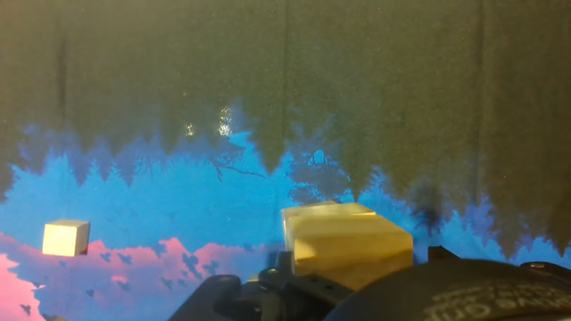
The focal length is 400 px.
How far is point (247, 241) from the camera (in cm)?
43.1
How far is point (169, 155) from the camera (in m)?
0.42
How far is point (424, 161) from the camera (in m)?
0.45
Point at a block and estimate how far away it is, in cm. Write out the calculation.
Location: (66, 232)
Endpoints: (64, 255), (67, 219)
Apparent size = √((67 − 64)² + (255 − 219)²) = 36 px
True size ≈ 3.5 cm
Distance from the camera = focal length × true size / apparent size = 400 × 3.5 / 36 = 38.9 cm
